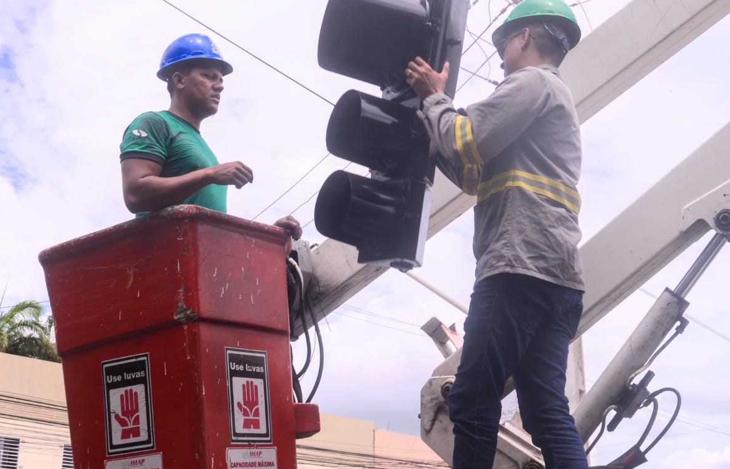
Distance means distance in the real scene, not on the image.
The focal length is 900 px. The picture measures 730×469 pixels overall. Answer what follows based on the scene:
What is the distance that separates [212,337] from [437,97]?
3.74ft

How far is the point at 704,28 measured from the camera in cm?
408

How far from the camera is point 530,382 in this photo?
2.88 m

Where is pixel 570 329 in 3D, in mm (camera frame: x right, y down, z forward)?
(686, 320, 3021)

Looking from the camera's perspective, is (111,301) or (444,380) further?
(444,380)

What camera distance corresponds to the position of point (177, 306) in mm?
2514

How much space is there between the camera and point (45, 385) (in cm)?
2207

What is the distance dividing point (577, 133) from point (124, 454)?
182 cm

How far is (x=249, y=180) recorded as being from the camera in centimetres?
295

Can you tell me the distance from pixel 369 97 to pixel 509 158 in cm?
56

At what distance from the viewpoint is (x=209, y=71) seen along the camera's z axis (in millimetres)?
3412

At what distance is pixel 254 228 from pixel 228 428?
61 centimetres

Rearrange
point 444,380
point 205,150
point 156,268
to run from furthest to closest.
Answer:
point 444,380
point 205,150
point 156,268

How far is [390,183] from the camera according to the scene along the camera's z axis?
328 centimetres

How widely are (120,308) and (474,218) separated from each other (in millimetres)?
1228

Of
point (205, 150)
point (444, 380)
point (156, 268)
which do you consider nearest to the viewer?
point (156, 268)

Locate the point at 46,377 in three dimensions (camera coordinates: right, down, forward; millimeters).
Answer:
(-7921, 3565, 22154)

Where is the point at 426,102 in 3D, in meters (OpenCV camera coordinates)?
(0.21, -0.45, 3.07)

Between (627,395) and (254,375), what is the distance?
6.22 feet

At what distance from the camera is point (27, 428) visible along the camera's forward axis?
21.3 m

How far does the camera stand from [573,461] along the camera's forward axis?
9.00 feet

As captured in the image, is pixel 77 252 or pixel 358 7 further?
pixel 358 7

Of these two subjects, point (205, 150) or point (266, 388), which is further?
point (205, 150)
